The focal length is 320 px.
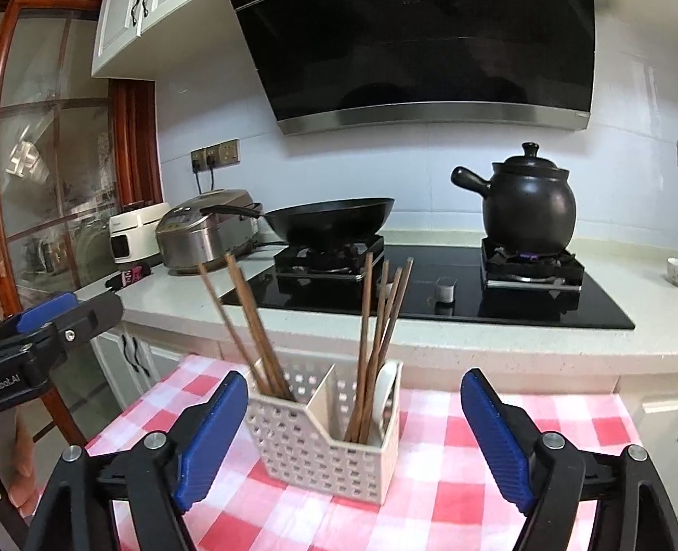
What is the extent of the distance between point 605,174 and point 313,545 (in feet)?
3.66

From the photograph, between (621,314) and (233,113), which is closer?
(621,314)

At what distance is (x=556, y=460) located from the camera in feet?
0.20

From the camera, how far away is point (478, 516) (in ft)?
0.79

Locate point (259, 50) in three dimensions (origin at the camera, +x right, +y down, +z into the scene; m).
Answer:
(-0.226, -0.626, 0.711)

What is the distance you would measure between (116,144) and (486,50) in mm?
1471

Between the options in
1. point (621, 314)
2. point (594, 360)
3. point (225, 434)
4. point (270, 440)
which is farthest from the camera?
point (621, 314)

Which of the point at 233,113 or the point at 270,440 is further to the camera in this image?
the point at 233,113

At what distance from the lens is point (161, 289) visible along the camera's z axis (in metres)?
0.79

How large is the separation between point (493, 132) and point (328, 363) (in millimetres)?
829

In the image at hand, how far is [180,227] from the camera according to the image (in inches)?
32.16

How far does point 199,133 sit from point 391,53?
0.85 meters

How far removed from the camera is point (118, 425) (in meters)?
0.41

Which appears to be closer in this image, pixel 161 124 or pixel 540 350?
pixel 540 350

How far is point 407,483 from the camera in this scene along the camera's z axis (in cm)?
30.5

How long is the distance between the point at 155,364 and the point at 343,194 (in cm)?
76.8

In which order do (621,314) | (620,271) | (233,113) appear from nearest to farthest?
1. (621,314)
2. (620,271)
3. (233,113)

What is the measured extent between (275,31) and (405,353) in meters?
0.83

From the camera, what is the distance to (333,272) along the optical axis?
27.81 inches

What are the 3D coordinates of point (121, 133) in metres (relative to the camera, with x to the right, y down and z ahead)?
(-1.003, -0.661, 1.120)

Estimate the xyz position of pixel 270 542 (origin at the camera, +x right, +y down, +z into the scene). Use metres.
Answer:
(-0.075, 0.272, 0.240)

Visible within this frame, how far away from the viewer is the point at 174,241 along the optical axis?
0.84m

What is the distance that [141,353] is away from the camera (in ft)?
2.49
